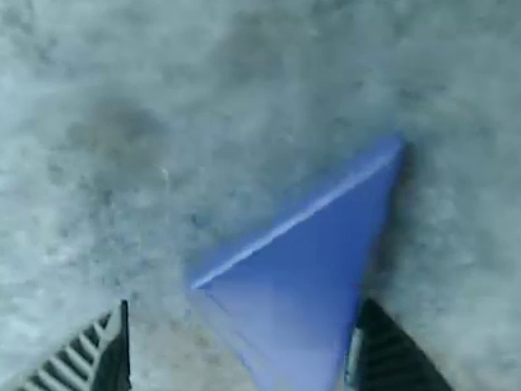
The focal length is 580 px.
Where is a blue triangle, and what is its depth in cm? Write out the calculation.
Location: (280, 292)
Edge pixels: (217, 250), (359, 292)
Size in the image = sqrt((359 - 217)^2 + (292 - 250)^2) = 148 px
Real size ≈ 2.7 cm
Distance = focal length * real size / size in the image = 580 * 2.7 / 148 = 10.6 cm
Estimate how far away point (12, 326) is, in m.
0.120
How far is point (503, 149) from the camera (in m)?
0.099
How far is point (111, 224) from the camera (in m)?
0.109
